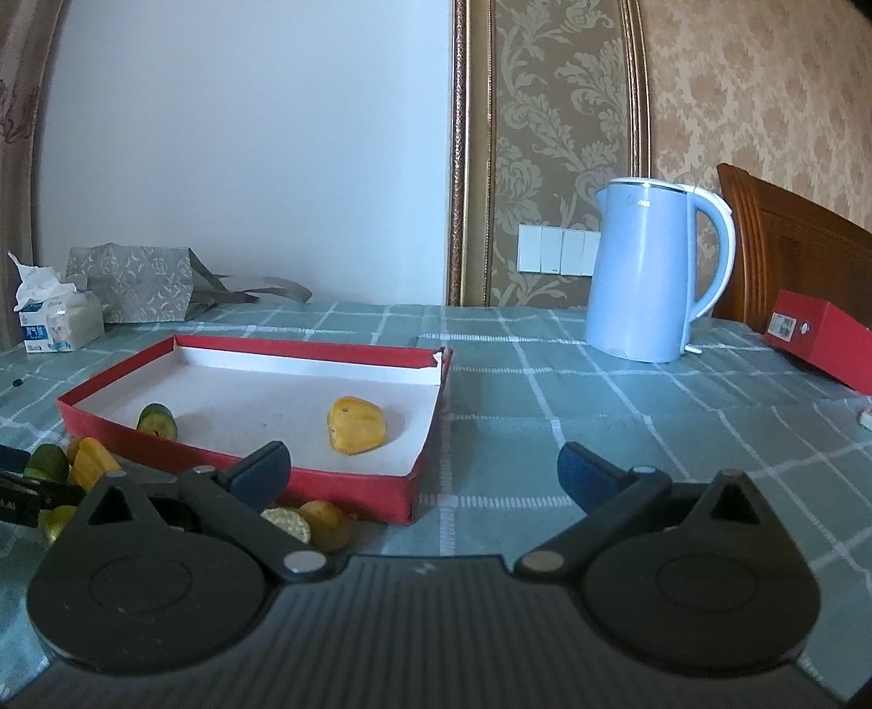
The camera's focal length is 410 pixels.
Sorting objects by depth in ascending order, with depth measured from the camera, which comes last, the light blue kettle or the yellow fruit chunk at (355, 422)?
the light blue kettle
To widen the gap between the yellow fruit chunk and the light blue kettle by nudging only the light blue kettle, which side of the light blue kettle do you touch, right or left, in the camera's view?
left
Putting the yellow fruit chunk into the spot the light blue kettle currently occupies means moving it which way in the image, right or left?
right
